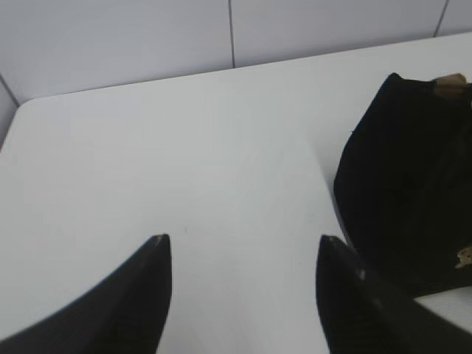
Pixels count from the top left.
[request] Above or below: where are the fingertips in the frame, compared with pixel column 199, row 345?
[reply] The fingertips appear above pixel column 199, row 345 in the frame.
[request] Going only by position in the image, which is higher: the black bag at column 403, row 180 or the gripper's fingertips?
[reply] The black bag at column 403, row 180 is higher in the image.
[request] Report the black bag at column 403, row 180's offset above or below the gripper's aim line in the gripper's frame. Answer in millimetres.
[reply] The TCP, moving up or down in gripper coordinates to center on the black bag at column 403, row 180, needs to go 39 mm down.
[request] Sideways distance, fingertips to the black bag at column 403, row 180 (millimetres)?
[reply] The left/right displacement of the black bag at column 403, row 180 relative to the tool tip is 128 mm right.
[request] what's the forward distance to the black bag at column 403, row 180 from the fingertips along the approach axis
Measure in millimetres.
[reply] The fingertips would draw even with the black bag at column 403, row 180 after a forward move of 166 mm.
